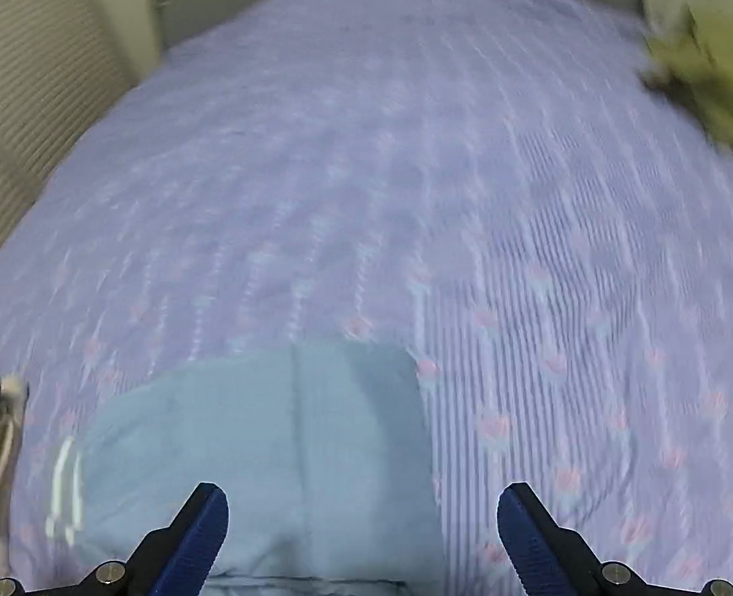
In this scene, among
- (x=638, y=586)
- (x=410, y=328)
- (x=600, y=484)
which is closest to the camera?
(x=638, y=586)

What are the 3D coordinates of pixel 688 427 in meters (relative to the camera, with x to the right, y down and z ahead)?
(0.247, 0.084, 0.235)

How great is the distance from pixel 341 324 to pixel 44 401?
0.36 m

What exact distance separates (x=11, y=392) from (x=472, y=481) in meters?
0.50

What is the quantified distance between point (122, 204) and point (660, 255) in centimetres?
70.5

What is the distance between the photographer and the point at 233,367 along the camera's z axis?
288mm

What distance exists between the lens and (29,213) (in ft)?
2.43

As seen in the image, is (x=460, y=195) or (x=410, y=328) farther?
(x=460, y=195)

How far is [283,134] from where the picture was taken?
21.88 inches

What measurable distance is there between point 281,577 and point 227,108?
74.5 cm

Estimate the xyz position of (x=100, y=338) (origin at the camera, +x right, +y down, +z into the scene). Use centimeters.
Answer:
(-29.5, 3.3, 39.5)

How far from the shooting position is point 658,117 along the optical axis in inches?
19.35

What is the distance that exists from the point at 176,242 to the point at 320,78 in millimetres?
420

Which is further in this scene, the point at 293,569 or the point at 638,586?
the point at 293,569

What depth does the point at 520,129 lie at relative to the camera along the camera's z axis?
47.4 centimetres

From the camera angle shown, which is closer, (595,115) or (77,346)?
(77,346)

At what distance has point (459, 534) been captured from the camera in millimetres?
227

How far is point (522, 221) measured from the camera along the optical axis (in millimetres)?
377

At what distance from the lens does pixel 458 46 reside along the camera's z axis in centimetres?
70.6

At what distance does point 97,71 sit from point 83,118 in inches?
11.25

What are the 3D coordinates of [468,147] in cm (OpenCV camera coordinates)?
(11.8, -18.0, 46.0)

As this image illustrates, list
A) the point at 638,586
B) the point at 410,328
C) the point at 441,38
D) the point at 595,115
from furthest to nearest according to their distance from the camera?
1. the point at 441,38
2. the point at 595,115
3. the point at 410,328
4. the point at 638,586

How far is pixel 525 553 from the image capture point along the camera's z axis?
0.08 meters
